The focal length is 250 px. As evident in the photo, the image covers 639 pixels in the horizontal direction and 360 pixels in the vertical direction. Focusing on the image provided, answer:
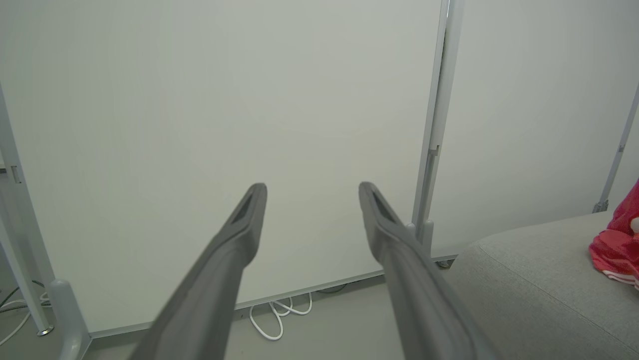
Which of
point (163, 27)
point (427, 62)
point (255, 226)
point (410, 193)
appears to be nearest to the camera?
point (255, 226)

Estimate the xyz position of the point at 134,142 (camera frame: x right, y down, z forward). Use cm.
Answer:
(-39.4, -6.3, 50.7)

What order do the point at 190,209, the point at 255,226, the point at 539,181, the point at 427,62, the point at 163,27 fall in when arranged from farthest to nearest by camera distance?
the point at 539,181, the point at 427,62, the point at 190,209, the point at 163,27, the point at 255,226

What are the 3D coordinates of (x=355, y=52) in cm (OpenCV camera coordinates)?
(9.0, -30.0, 60.6)

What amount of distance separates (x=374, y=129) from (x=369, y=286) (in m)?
0.565

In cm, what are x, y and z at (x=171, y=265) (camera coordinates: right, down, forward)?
(-37.2, 23.4, 60.2)

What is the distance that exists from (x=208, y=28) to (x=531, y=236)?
2.736ft

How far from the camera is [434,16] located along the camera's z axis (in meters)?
0.643

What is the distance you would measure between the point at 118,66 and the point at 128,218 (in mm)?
326

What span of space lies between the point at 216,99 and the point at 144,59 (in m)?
0.152

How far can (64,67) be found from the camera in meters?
0.434

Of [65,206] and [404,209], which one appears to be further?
[404,209]

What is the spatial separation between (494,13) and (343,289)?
991mm

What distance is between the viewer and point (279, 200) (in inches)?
25.49

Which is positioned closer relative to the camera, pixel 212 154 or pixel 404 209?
pixel 212 154

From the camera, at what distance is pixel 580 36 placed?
0.813 metres

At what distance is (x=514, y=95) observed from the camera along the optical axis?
0.799 m

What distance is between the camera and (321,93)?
0.607 metres

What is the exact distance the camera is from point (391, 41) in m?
0.627

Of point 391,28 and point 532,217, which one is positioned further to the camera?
point 532,217

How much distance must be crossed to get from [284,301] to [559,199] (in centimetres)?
125.9

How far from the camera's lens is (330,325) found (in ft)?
2.351

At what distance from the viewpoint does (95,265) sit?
0.544 meters
